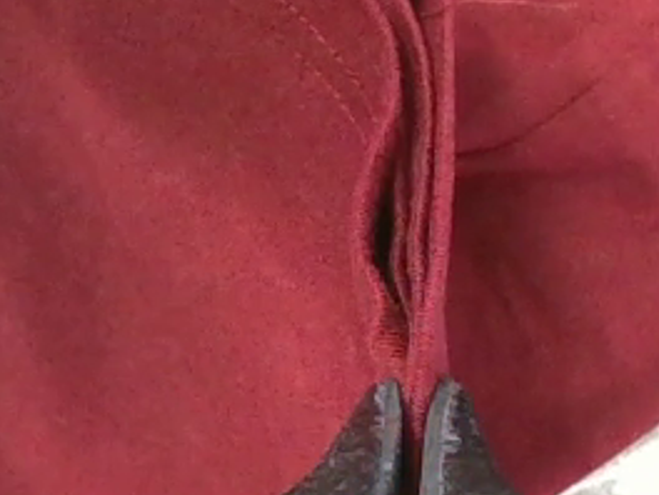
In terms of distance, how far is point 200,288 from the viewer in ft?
0.778

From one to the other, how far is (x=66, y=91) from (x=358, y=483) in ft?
0.558

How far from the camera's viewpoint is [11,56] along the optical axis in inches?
9.97

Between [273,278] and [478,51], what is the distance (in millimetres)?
70

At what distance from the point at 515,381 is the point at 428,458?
0.123m

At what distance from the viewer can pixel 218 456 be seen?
9.40 inches

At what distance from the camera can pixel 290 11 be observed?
217mm

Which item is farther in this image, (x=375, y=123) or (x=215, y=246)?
(x=215, y=246)

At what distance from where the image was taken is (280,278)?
22.7 cm

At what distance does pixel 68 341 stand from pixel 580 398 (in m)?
0.126

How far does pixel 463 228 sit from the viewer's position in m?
0.228

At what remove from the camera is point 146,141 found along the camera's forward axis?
0.238 meters

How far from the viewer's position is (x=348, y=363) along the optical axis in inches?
8.69

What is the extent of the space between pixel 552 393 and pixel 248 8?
112 mm

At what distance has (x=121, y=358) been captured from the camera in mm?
248

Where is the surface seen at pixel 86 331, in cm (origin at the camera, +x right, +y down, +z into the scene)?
(-5.9, 2.1, 25.0)

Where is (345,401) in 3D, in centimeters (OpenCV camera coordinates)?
(0.4, 3.5, 22.1)

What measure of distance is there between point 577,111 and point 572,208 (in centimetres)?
2.3

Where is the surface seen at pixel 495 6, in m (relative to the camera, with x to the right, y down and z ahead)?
(0.038, -0.055, 0.225)
